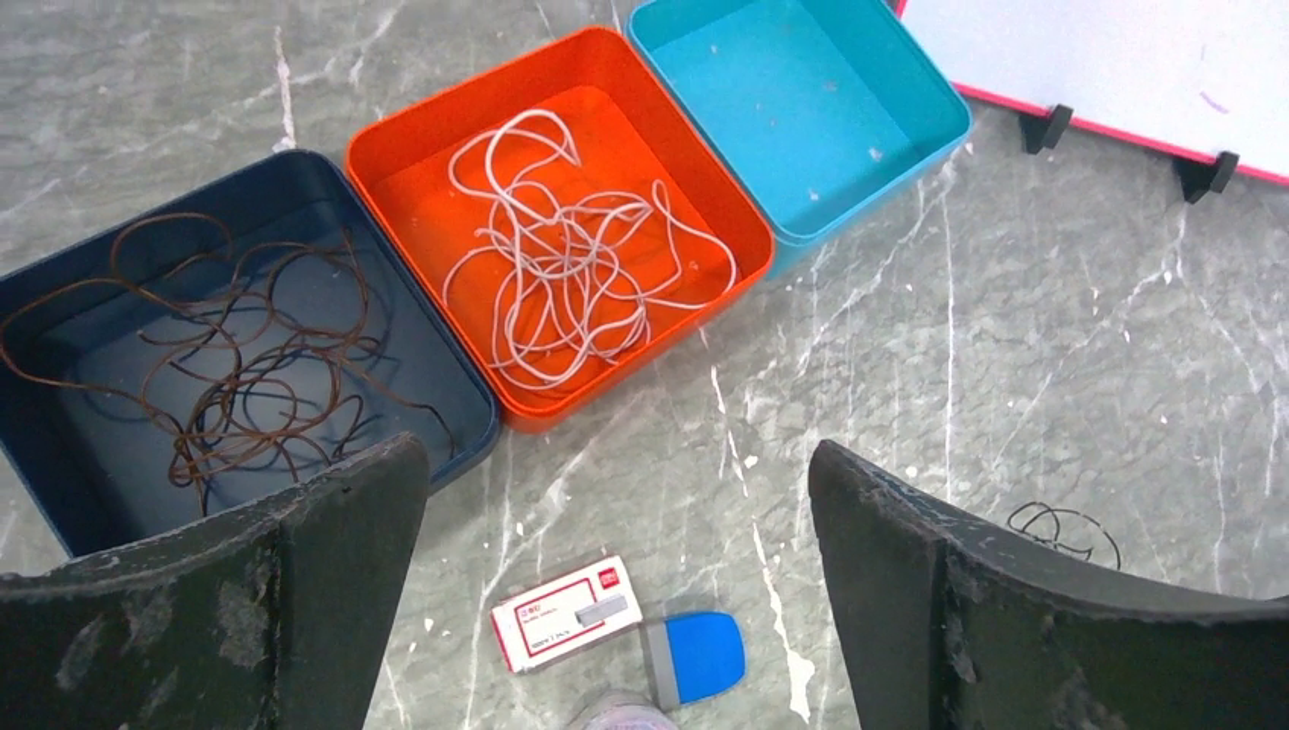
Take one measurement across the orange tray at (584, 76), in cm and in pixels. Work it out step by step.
Real size ≈ 18.6 cm
Opposite edges: (430, 295), (690, 126)
Size in pixels = sqrt((690 - 430)^2 + (295 - 126)^2) = 310 px
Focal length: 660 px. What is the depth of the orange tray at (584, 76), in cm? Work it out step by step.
Distance = focal length * real size / size in pixels = 660 * 18.6 / 310 = 39.6 cm
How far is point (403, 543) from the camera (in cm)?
13.5
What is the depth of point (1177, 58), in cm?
48.9
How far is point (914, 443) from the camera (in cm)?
43.5
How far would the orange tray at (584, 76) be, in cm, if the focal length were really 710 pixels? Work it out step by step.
Distance = focal length * real size / size in pixels = 710 * 18.6 / 310 = 42.6 cm
